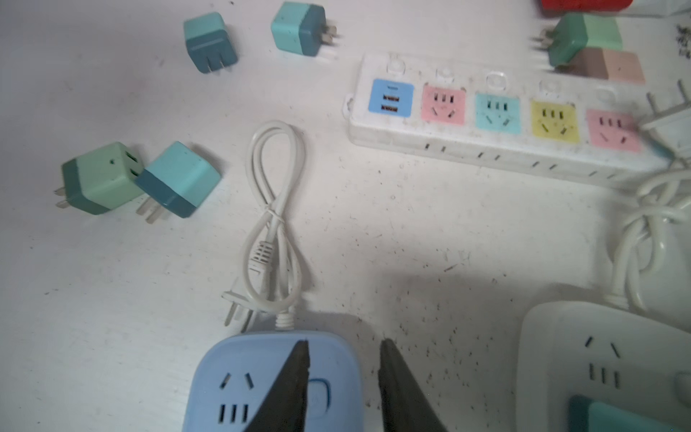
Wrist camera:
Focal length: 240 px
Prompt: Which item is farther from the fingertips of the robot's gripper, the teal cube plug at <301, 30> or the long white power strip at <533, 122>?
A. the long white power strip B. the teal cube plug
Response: B

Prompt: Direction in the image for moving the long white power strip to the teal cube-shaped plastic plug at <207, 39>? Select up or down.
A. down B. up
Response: B

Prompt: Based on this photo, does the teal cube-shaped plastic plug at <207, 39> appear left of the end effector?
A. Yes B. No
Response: A

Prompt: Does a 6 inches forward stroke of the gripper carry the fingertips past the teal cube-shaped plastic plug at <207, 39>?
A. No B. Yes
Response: A

